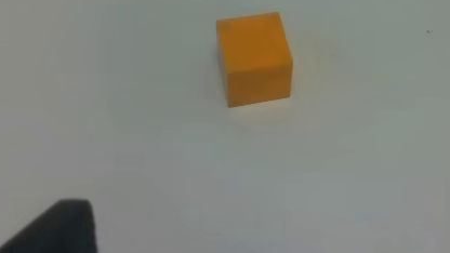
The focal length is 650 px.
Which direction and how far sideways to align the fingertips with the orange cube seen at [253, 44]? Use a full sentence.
To line the gripper up with the orange cube seen at [253, 44], it needs to move 2.4 cm left.
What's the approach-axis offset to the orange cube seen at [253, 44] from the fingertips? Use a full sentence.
Depth-wise, along the approach, the orange cube seen at [253, 44] lies in front of the fingers by 25.9 cm.
